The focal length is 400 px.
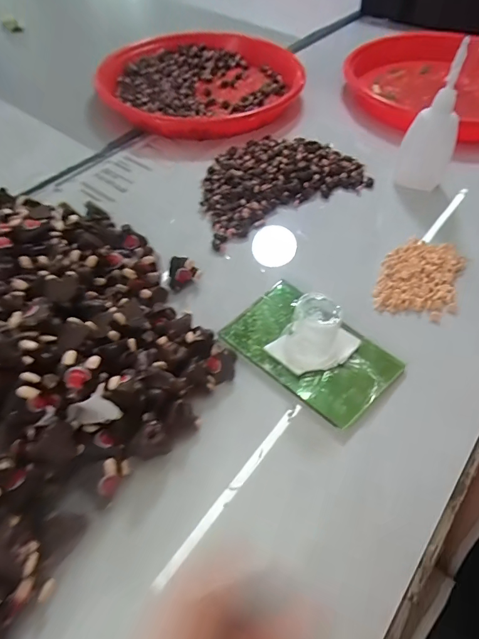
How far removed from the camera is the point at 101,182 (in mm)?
377

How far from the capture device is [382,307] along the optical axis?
288 millimetres

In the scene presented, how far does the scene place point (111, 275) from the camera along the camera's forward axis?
0.952 ft

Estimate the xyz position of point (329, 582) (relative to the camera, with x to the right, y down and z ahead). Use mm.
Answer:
(44, 128, 194)

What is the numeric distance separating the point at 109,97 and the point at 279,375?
0.362 meters

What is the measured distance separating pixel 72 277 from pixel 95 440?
101 millimetres

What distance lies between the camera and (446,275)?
11.80 inches

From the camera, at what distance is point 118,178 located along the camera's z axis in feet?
1.246

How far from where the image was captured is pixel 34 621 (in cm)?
17.9

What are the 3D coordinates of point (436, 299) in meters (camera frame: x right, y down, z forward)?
(0.142, -0.015, 0.287)

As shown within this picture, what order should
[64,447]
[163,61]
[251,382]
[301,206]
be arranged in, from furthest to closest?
1. [163,61]
2. [301,206]
3. [251,382]
4. [64,447]

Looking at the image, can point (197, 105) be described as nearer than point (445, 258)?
No

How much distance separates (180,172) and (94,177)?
8.2 cm

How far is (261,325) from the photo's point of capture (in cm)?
27.3

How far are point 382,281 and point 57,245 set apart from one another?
9.42 inches

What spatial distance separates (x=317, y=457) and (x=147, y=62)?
0.514 meters

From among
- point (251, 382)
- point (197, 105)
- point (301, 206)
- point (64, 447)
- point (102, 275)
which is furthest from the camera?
point (197, 105)

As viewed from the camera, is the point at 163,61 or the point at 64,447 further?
the point at 163,61

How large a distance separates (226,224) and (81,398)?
19.2 centimetres

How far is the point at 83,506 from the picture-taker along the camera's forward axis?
20.4 centimetres

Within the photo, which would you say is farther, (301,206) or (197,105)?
(197,105)

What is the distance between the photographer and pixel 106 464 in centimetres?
20.1

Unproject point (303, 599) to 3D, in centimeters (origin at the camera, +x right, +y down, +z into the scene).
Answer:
(3.0, 13.3, 18.9)
